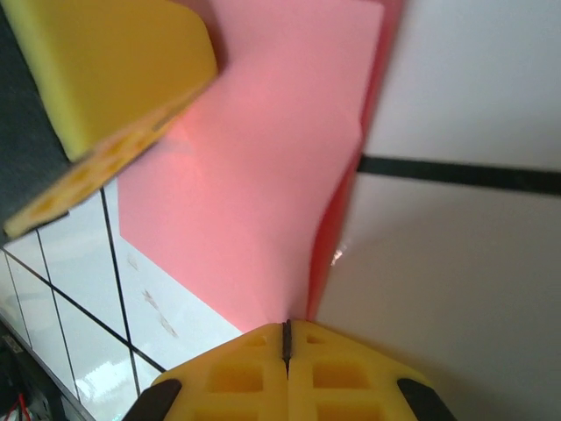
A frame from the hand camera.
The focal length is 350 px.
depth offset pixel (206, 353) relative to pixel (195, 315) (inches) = -2.0
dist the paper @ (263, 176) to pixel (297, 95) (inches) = 0.9
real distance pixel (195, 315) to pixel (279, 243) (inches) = 2.2
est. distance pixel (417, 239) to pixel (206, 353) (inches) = 1.9
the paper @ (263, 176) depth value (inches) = 3.4
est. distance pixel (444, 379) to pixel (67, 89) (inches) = 3.5
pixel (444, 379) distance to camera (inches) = 2.8
